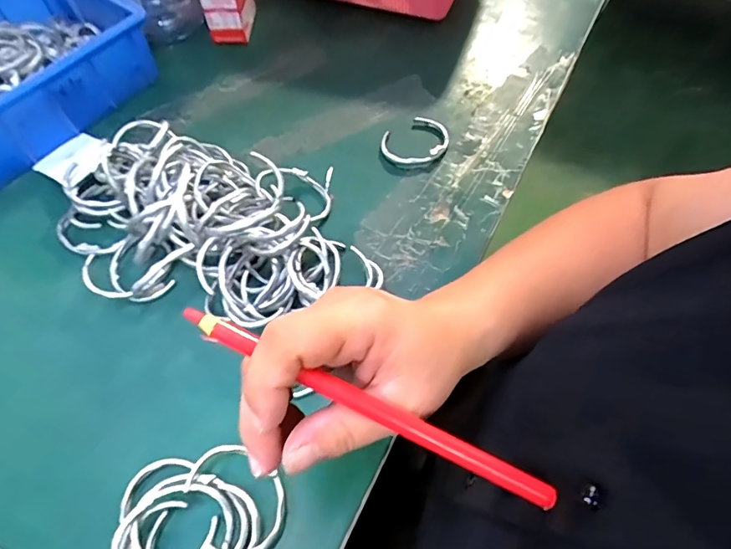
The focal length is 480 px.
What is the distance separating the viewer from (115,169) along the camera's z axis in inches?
16.04

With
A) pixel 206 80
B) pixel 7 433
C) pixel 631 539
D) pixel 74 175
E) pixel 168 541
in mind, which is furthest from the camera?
pixel 206 80

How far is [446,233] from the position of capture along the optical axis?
1.334ft

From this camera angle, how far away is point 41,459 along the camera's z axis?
0.324 m

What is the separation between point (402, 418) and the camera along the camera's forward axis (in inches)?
7.63

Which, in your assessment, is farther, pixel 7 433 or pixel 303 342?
pixel 7 433

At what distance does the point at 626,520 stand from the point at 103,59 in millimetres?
521

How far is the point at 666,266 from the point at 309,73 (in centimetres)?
40.5

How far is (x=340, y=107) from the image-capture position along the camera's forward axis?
0.486m

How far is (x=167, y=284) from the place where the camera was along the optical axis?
383 millimetres

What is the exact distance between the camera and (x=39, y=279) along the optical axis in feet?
1.269

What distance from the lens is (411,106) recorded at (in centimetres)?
48.3

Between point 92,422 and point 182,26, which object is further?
point 182,26

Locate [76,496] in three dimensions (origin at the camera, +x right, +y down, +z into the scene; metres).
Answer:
(-0.189, 0.146, 0.313)

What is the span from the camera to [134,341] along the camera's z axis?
0.364 meters

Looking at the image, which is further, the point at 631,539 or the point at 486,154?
the point at 486,154

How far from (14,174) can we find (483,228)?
1.403 feet

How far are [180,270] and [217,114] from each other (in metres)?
0.181

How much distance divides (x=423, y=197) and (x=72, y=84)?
336mm

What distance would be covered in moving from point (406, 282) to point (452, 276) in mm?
38

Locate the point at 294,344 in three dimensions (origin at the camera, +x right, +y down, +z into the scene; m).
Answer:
(-0.026, 0.026, 0.176)

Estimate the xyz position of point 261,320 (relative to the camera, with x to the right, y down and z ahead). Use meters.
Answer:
(-0.075, 0.033, 0.344)

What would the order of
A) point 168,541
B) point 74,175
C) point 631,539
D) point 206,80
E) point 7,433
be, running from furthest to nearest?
point 206,80 → point 74,175 → point 7,433 → point 168,541 → point 631,539
